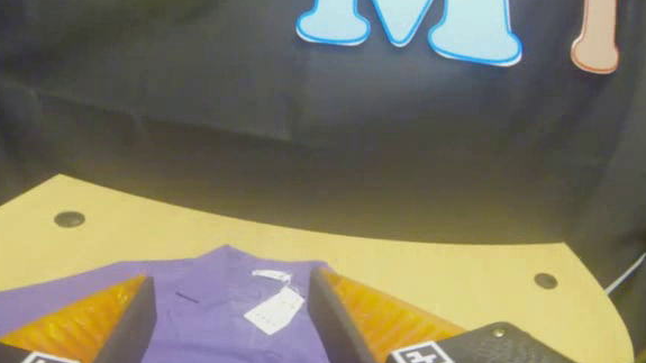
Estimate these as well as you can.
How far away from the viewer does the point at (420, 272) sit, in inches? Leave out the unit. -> 21.9
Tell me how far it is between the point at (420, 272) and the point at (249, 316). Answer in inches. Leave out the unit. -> 11.0
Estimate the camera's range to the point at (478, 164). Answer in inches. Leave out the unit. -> 23.0
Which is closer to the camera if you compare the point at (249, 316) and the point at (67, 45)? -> point at (249, 316)
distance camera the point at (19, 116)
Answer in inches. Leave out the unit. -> 23.6
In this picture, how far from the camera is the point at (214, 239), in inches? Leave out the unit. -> 22.0
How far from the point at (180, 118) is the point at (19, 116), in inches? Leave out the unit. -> 17.2
